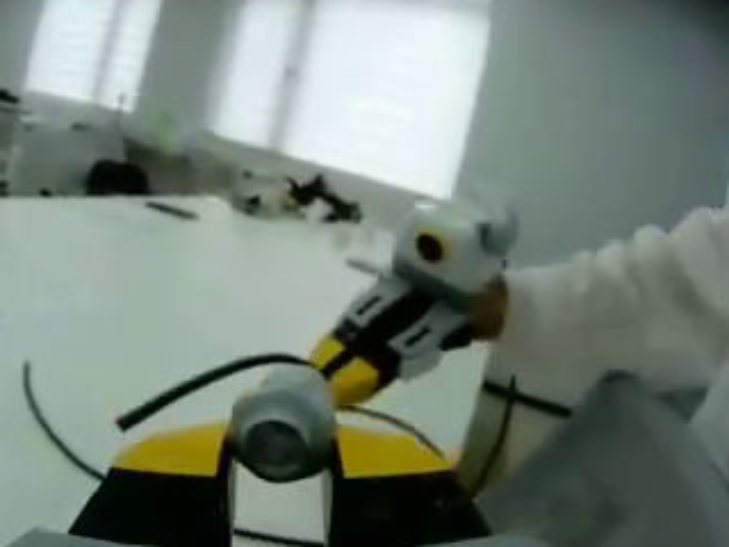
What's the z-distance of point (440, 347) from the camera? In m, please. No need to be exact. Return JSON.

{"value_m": 0.34}

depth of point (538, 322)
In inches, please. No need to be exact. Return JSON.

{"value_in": 15}

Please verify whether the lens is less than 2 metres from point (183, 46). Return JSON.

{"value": false}

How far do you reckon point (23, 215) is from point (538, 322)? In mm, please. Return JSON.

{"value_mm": 1115}

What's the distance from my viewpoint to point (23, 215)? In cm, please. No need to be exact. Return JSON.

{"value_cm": 94}

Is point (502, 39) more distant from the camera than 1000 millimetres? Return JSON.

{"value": true}

